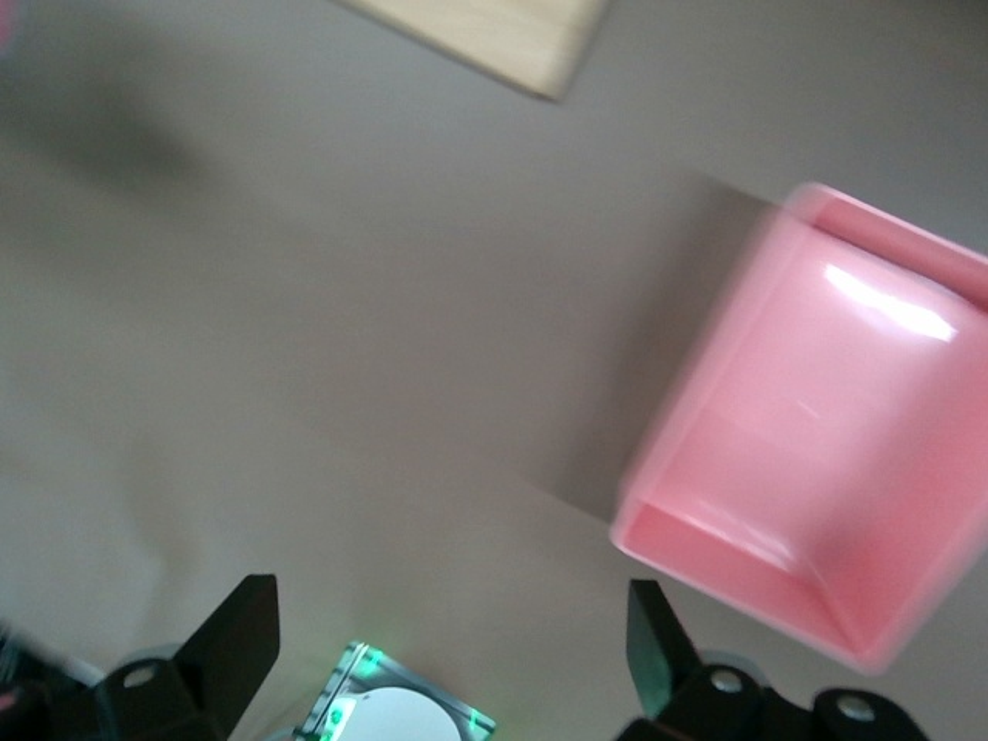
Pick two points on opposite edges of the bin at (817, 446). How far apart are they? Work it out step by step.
True span ≈ 32.3 cm
Edge pixels: (752, 615), (941, 238)
Apparent span = √((941 - 752)² + (615 - 238)²) = 422 px
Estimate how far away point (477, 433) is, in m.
0.603
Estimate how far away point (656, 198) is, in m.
0.522
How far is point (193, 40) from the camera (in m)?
0.559
